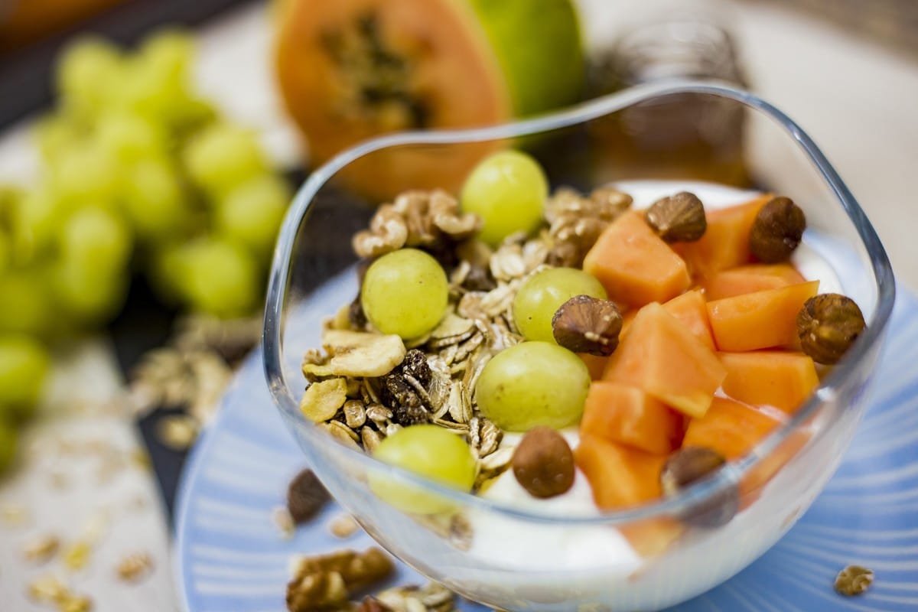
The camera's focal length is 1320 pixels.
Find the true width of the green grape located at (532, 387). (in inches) 0.6 inches
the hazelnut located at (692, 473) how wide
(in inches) 0.6 inches
